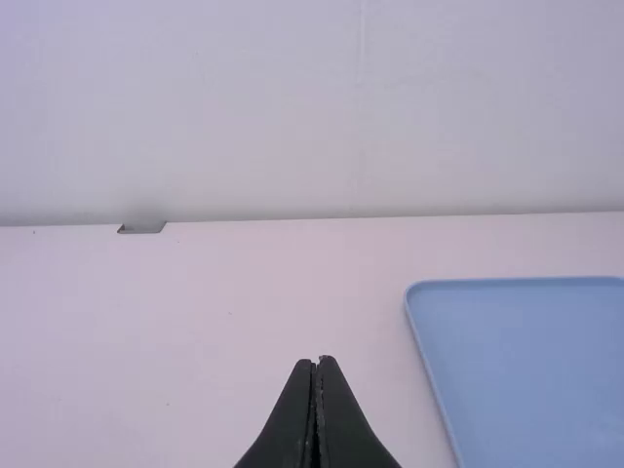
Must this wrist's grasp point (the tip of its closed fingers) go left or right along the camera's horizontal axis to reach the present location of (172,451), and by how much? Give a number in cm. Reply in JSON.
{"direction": "left", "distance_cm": 10.4}

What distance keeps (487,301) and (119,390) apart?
36.6 cm

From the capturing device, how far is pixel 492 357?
13.54 inches

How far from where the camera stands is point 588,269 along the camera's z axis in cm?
46.0

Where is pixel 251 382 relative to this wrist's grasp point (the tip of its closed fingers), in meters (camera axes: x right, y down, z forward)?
(-0.054, 0.089, 0.234)

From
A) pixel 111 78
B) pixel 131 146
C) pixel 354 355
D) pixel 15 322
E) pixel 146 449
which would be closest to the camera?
pixel 146 449

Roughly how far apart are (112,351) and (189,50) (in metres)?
0.368

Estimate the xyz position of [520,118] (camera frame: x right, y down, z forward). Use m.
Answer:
(0.287, -0.167, 0.527)

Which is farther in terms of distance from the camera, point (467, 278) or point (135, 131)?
point (135, 131)

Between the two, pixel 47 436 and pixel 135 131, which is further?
pixel 135 131

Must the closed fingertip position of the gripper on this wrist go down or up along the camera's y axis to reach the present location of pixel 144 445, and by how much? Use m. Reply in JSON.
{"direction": "down", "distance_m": 0.119}

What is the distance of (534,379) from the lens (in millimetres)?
322

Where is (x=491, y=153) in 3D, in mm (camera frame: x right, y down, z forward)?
(259, -123, 552)

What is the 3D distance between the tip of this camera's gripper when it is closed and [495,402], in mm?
273

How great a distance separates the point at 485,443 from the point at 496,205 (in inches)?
16.13

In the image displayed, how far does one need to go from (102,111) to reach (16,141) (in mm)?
140

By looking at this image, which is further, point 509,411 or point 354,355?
point 354,355

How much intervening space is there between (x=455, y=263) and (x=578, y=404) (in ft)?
0.665

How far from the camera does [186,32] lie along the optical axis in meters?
0.471

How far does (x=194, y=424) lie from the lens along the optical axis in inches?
11.63

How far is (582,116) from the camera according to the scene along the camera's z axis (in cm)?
52.7

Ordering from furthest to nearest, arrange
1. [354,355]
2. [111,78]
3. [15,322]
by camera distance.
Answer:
1. [111,78]
2. [15,322]
3. [354,355]

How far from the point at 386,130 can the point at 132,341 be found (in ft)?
1.345

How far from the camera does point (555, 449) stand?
27.1 cm

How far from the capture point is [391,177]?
1.870ft

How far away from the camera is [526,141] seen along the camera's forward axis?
0.544 meters

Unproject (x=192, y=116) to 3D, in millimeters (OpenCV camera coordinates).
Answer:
(-165, -167, 522)
